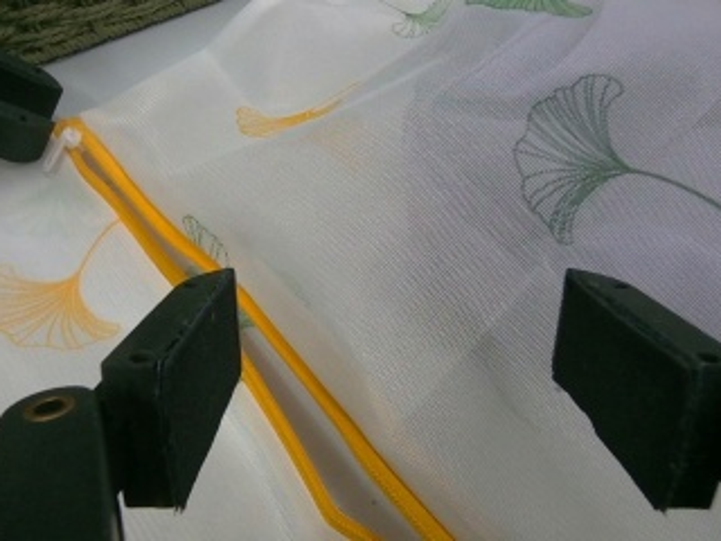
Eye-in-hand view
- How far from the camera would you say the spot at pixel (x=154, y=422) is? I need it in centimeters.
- The spot at pixel (x=154, y=422) appears at a camera distance of 6.4 cm.
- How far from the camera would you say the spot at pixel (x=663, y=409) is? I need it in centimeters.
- The spot at pixel (x=663, y=409) appears at a camera distance of 7.5 cm.
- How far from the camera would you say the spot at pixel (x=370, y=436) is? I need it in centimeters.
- The spot at pixel (x=370, y=436) appears at a camera distance of 15.0 cm.
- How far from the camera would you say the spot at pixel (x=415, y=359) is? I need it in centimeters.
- The spot at pixel (x=415, y=359) appears at a camera distance of 16.7 cm.
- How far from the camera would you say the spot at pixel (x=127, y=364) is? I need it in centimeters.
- The spot at pixel (x=127, y=364) appears at a camera distance of 6.4 cm.
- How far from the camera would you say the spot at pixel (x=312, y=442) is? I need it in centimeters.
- The spot at pixel (x=312, y=442) appears at a camera distance of 14.9 cm.
